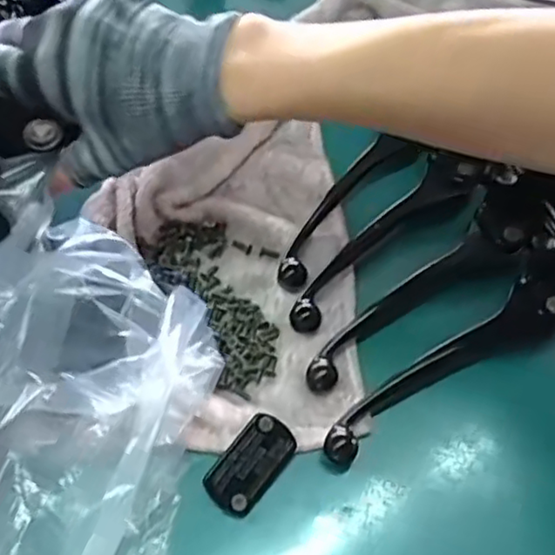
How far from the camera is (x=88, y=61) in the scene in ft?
0.920

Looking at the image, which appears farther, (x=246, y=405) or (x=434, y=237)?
(x=434, y=237)

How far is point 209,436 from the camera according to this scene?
34.6 centimetres

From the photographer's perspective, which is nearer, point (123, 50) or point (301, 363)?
point (123, 50)

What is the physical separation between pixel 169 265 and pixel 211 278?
27mm

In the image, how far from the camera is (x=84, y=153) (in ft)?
1.028

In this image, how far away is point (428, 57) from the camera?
0.272 meters

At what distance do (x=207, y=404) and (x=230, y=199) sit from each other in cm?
14.2

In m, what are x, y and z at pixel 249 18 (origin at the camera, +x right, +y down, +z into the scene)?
(-0.013, -0.116, 0.290)

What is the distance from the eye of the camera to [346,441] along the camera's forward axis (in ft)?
1.109

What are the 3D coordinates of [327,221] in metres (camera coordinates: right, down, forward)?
(0.032, -0.037, 0.427)

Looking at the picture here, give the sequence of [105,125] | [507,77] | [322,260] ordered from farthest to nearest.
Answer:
[322,260] → [105,125] → [507,77]

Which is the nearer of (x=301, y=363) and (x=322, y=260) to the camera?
(x=301, y=363)

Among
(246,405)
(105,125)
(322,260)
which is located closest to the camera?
(105,125)

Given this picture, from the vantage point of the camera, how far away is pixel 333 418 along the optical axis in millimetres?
355

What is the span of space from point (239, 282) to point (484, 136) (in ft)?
0.570

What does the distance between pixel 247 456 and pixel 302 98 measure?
18.2 centimetres

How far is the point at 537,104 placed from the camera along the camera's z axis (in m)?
0.271

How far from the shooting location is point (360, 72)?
0.279 meters

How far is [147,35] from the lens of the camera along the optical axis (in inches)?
11.39

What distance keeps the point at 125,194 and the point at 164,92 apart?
13.5 centimetres

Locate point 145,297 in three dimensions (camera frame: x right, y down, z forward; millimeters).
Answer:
(-70, 11, 337)

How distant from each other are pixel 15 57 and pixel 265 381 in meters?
0.210
